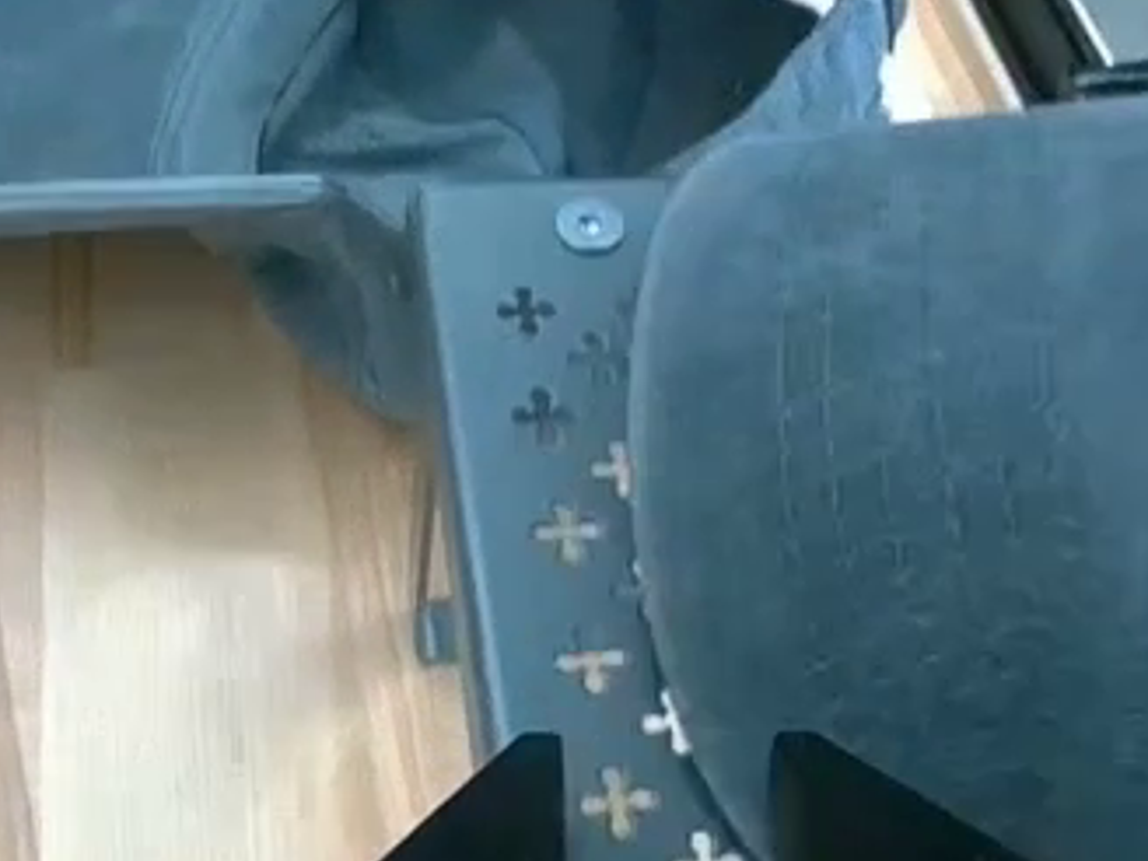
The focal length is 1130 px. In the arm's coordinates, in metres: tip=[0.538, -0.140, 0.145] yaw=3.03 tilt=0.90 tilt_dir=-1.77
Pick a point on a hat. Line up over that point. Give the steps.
Hat: pixel (229, 96)
Spot straight below the gripper: (667, 801)
Error right in the picture ≈ -0.095 m
Error up in the picture ≈ 0.235 m
Picture right, in the arm's axes = (cos(yaw), sin(yaw)) = (cos(3.03), sin(3.03)) = (-0.994, 0.111)
Picture up, in the arm's axes = (-sin(yaw), cos(yaw)) = (-0.111, -0.994)
Move = error right × picture right + error up × picture up = -0.095 × (-0.994, 0.111) + 0.235 × (-0.111, -0.994) = (0.068, -0.244) m
New position = tip + move = (0.538, -0.140) + (0.068, -0.244) = (0.606, -0.384) m
Length of the move = √(0.068² + (-0.244)²) = 0.253 m
Lined up to begin with (within 0.02 m)? 0.253 ≥ 0.02, so no
